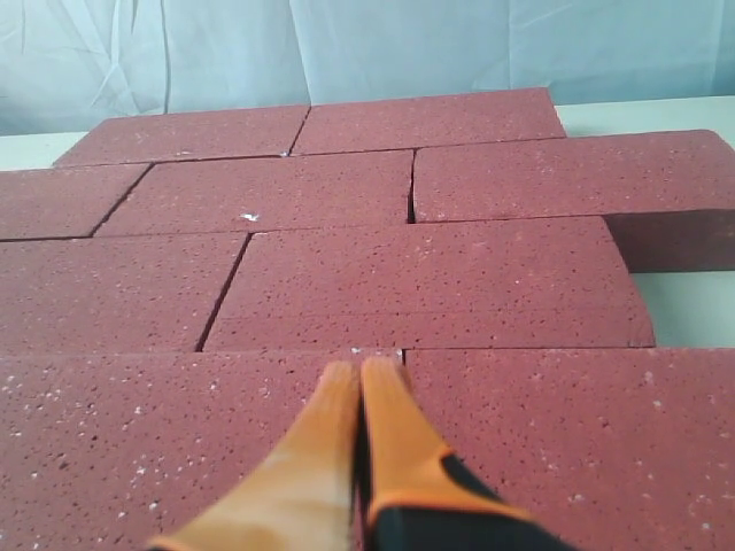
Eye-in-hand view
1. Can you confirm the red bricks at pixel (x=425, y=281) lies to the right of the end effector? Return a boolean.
true
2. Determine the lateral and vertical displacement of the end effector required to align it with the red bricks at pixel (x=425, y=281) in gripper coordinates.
right: 0.038 meters / down: 0.062 meters
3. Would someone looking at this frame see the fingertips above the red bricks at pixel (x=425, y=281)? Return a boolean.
false
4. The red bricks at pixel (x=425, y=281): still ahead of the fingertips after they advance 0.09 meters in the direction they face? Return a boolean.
true
